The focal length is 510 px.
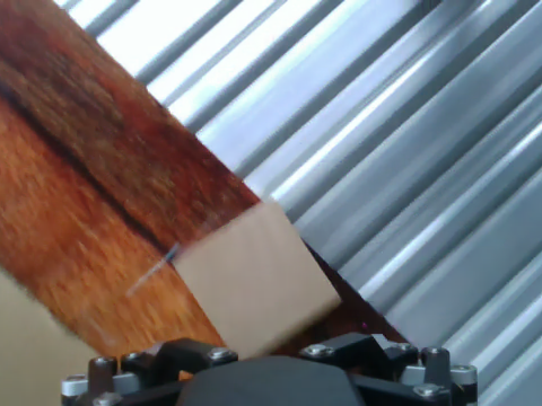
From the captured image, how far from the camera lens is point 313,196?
1.005 feet

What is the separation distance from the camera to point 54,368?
28.6cm

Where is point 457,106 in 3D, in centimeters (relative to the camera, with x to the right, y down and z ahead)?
(11.6, -6.0, 31.5)

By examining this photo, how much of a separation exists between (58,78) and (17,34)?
1.31 inches

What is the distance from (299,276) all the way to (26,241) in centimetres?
15.9

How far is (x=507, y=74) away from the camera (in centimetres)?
31.8

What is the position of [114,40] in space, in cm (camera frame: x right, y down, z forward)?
(-9.1, -9.5, 29.8)

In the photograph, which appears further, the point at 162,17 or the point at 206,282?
the point at 162,17

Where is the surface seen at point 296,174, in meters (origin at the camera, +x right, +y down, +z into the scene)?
(0.015, -0.017, 0.306)

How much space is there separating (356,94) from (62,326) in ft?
0.713

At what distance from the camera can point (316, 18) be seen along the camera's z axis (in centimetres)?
30.9

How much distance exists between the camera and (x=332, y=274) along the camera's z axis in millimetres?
306

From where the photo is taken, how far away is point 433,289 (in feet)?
1.021

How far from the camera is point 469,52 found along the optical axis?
316 mm

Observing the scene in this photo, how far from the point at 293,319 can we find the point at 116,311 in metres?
0.111

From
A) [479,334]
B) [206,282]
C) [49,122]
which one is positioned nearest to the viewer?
[206,282]

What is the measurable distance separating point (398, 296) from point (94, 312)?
0.178 metres

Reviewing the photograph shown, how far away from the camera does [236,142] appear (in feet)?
0.994

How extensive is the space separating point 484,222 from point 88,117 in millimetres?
246

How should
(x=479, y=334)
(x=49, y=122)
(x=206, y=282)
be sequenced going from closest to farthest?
(x=206, y=282) < (x=49, y=122) < (x=479, y=334)

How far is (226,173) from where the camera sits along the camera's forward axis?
0.301 m

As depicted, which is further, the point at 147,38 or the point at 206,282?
the point at 147,38
